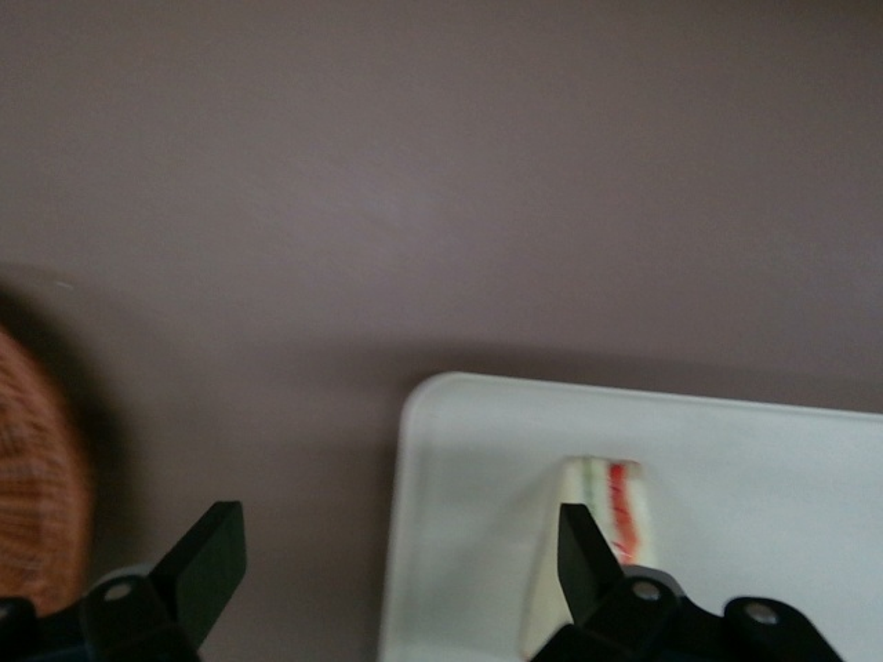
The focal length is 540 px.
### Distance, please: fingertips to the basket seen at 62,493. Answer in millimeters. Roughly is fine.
Approx. 229 mm

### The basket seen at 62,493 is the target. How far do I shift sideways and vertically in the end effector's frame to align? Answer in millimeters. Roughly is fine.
191 mm left, 50 mm down

